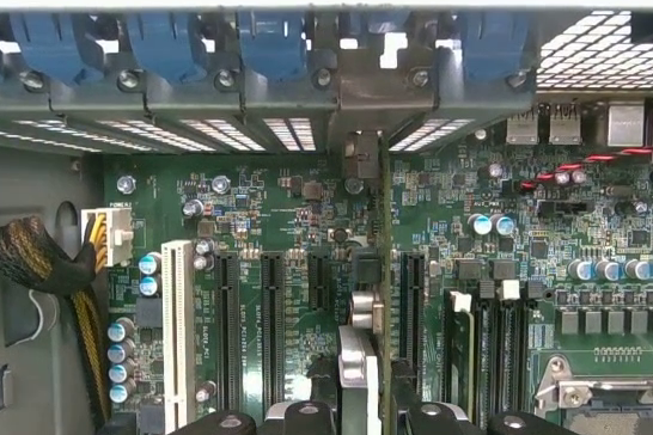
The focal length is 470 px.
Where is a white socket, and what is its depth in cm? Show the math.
Location: (176, 320)
Edge pixels: (163, 337), (194, 337)
Span in pixels = 194 - 163 = 31 px
Physical span: about 1.3 cm
Distance from the camera = focal length * physical span / span in pixels = 470 * 1.3 / 31 = 19.7 cm
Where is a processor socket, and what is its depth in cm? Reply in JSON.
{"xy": [616, 397], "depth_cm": 21.2}
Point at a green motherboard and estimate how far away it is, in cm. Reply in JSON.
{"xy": [250, 213], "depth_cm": 20.8}
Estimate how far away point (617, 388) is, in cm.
20.7
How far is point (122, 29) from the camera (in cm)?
9.4
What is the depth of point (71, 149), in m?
0.172
